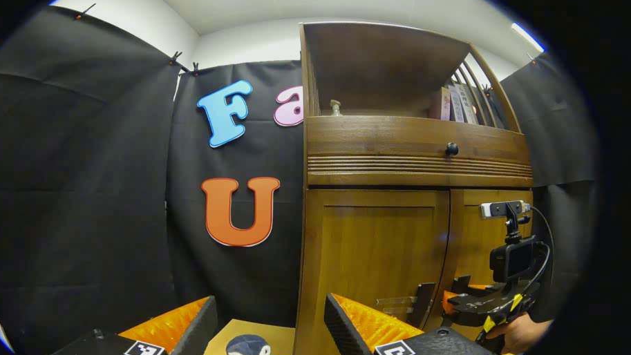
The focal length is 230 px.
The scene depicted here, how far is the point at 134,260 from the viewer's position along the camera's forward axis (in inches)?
18.82

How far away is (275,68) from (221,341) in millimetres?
1273

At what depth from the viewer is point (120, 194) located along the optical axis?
47.6 centimetres

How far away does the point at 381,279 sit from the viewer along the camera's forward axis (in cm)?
35.0

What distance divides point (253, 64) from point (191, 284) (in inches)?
45.73

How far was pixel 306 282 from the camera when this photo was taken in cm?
35.4

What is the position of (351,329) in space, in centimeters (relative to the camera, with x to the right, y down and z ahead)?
(2.4, 8.9, 9.1)

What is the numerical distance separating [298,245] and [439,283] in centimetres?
54.2

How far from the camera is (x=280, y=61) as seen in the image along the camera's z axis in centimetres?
92.5

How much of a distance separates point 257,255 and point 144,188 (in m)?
0.50

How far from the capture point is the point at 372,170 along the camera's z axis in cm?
37.3

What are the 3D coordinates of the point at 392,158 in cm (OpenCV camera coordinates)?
(13.7, -4.0, 37.7)

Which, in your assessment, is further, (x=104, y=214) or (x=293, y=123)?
(x=293, y=123)

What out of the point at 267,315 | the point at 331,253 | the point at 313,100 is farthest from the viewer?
the point at 267,315

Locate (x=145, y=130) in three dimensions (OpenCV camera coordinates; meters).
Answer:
(-0.572, -0.206, 0.585)

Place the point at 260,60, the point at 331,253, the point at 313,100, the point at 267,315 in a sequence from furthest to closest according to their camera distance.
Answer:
the point at 260,60 > the point at 267,315 > the point at 313,100 > the point at 331,253

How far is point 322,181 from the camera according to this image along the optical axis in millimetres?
372

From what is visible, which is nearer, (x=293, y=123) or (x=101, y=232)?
(x=101, y=232)

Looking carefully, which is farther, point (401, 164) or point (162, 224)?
point (162, 224)

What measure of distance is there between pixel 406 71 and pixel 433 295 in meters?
0.80

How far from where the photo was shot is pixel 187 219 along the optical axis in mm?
715

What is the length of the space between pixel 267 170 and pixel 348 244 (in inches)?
21.14

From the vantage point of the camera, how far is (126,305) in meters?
0.39
